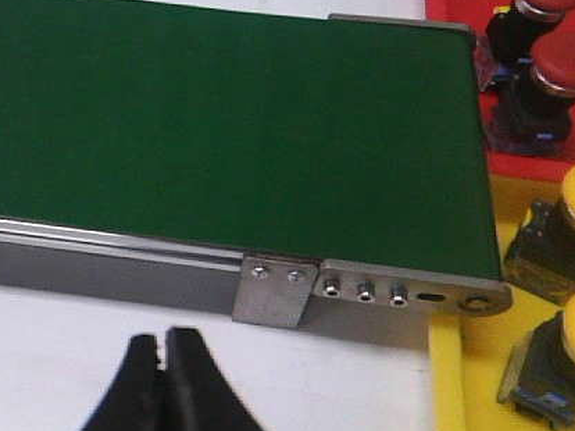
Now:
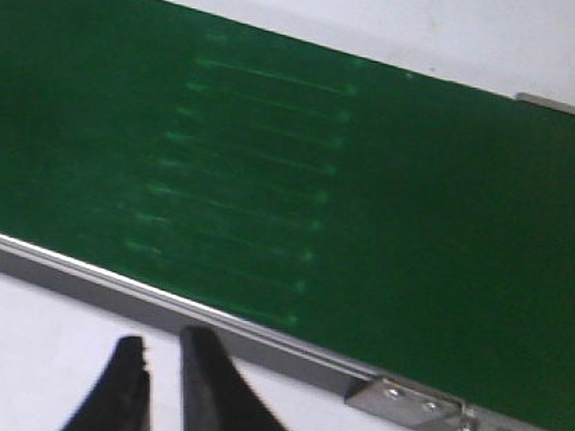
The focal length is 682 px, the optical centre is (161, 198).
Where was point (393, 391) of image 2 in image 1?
[259, 268]
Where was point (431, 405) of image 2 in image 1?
[295, 273]
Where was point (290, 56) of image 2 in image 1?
[125, 12]
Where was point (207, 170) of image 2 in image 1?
[59, 113]
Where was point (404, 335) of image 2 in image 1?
[259, 217]
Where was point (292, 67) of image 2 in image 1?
[127, 21]
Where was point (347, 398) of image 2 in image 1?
[233, 312]
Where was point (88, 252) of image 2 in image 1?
out of view
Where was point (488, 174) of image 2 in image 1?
[313, 78]
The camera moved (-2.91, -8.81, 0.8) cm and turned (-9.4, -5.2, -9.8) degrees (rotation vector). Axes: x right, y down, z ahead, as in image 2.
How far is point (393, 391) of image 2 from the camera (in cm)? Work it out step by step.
Same point in image 1: (259, 268)
Lens distortion: small
Without the rotation = (259, 268) rotated by (9.4, 5.2, 9.8) degrees = (318, 178)
Disparity in y = 178 - 391 = -213 px
Pixels from centre = 178 - 198 = -20 px
Depth = (focal length × move down - pixels from centre × move ahead) / disparity = (682 × (-8.81) - (-20) × 0.8) / (-213) = (-6008.42 - (-16)) / (-213) = -5992.42 / (-213) = 28.1 cm
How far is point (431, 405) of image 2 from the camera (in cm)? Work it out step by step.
Same point in image 1: (295, 273)
Lens distortion: small
Without the rotation = (295, 273) rotated by (9.4, 5.2, 9.8) degrees = (354, 189)
Disparity in y = 189 - 405 = -216 px
Pixels from centre = 189 - 198 = -9 px
Depth = (focal length × move down - pixels from centre × move ahead) / disparity = (682 × (-8.81) - (-9) × 0.8) / (-216) = (-6008.42 - (-7.2)) / (-216) = -6001.22 / (-216) = 27.8 cm
